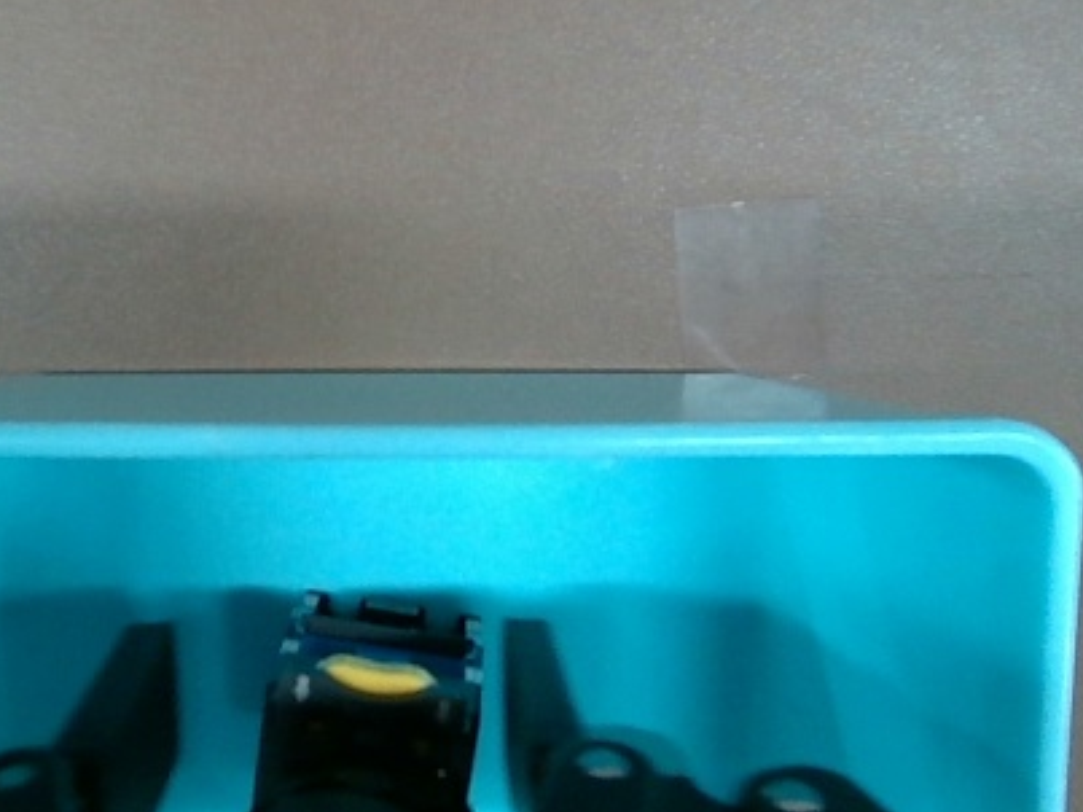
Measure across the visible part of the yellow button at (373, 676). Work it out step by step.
True size ≈ 1.4 cm
Edge pixels: (322, 670), (434, 685)
Size in pixels = √((434 − 322)² + (685 − 670)²) = 113 px
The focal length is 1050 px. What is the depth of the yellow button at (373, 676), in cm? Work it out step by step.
Depth = focal length × true size / size in pixels = 1050 × 1.4 / 113 = 13.0 cm
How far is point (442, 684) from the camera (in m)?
0.135
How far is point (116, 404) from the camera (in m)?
0.124
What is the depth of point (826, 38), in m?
0.168
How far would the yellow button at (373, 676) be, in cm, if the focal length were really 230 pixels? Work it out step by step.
Depth = focal length × true size / size in pixels = 230 × 1.4 / 113 = 2.8 cm
